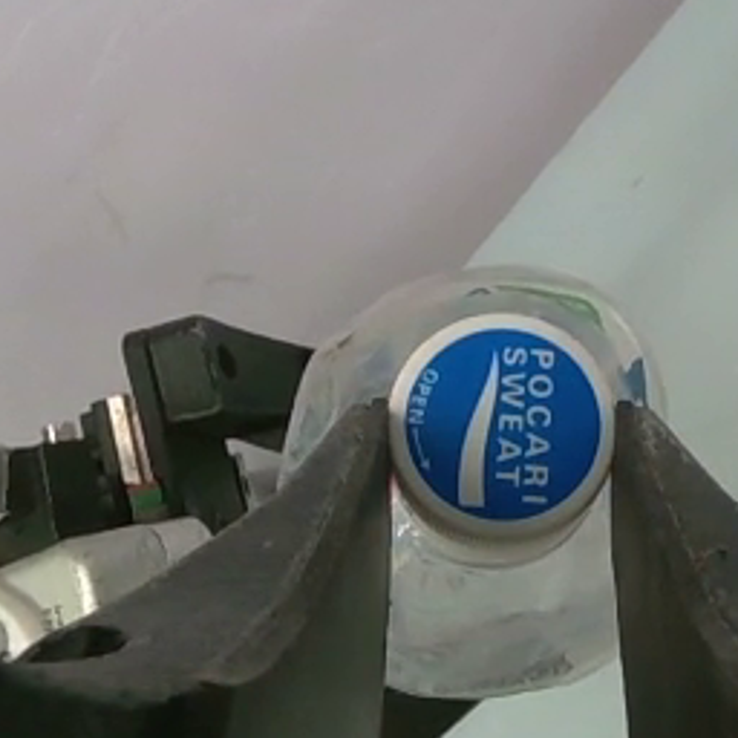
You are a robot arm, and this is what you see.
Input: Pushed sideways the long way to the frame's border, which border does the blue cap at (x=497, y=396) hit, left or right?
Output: left
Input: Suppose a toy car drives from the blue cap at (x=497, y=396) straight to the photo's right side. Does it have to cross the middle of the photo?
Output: no
